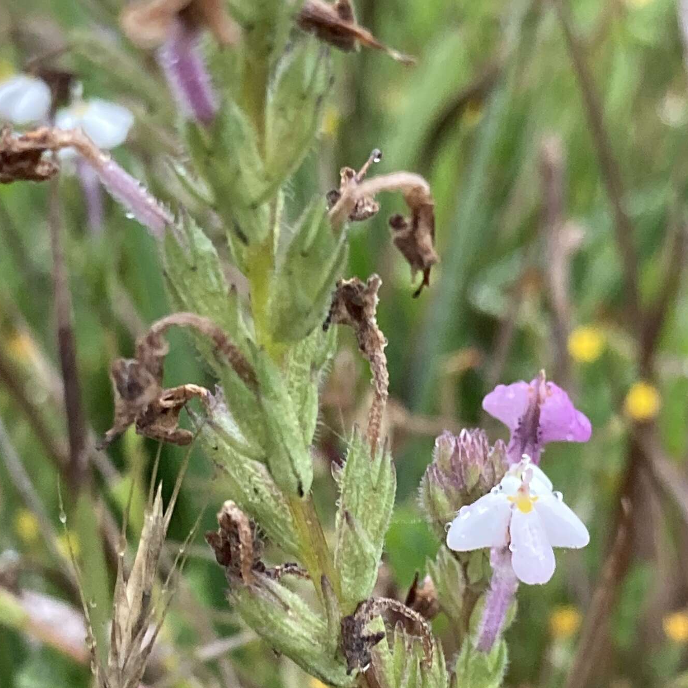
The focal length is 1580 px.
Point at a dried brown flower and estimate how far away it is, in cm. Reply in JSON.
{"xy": [368, 339], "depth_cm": 12.0}
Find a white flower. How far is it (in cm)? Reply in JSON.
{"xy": [520, 523], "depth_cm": 11.8}
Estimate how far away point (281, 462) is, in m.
0.106
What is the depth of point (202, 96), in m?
0.099
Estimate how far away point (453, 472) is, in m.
0.125
